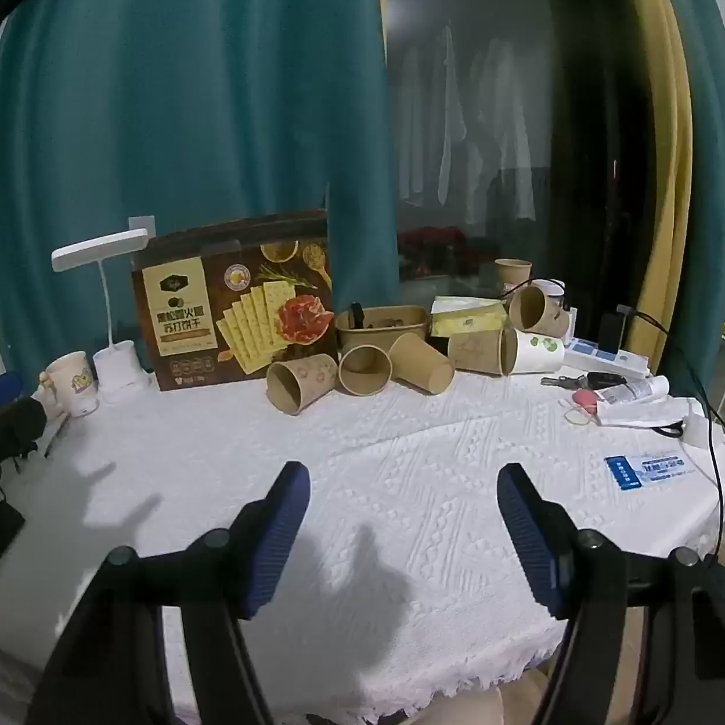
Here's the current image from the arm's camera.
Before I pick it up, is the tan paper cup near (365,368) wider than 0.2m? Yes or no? No
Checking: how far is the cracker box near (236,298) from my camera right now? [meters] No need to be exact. It's 0.49m away.
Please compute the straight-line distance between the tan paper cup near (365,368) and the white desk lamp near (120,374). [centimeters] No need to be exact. Close to 46cm.
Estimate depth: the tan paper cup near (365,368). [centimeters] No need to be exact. 52cm, roughly.
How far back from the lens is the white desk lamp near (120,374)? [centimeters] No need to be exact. That's 50cm.
